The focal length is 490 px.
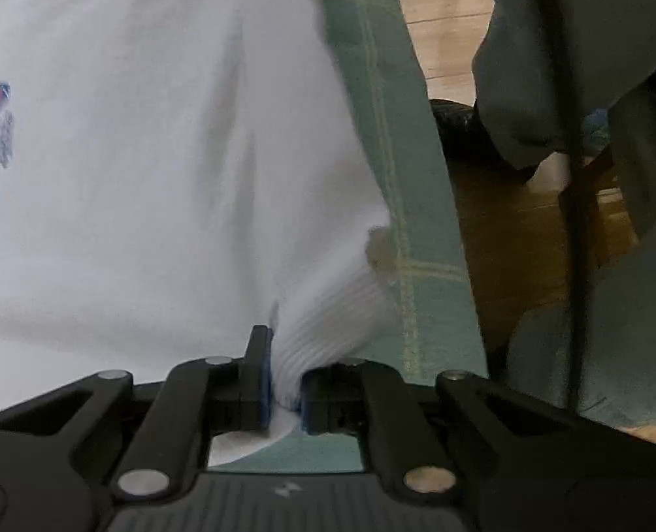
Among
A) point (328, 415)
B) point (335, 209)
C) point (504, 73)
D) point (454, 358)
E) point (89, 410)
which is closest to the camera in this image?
point (89, 410)

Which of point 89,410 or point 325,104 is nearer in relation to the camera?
point 89,410

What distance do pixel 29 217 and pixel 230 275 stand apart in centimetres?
11.4

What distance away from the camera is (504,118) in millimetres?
489

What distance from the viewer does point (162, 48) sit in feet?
0.711

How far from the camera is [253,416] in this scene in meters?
0.099

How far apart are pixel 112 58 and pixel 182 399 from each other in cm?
20.8

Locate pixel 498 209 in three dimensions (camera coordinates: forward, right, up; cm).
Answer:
(72.0, 26.5, 8.4)

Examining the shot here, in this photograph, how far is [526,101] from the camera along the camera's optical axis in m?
0.434

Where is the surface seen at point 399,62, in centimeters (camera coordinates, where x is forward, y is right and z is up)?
(22.6, 3.7, 10.1)

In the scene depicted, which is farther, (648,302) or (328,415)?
(648,302)

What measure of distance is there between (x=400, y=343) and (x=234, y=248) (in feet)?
0.251

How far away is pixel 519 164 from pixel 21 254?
57.2cm

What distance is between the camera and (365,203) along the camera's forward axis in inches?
5.80

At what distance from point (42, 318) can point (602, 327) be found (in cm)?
34.7

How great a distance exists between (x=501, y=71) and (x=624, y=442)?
44.5 cm

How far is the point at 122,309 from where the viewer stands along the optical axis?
19.3cm

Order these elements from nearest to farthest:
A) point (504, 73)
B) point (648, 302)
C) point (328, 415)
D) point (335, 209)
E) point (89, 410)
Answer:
point (89, 410) → point (328, 415) → point (335, 209) → point (648, 302) → point (504, 73)

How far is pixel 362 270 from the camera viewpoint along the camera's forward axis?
0.132 m

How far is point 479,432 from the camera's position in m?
0.075

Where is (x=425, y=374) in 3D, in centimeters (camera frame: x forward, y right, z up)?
(19.3, 4.0, -4.4)

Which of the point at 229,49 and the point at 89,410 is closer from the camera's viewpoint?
the point at 89,410

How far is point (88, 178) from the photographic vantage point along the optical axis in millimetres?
207
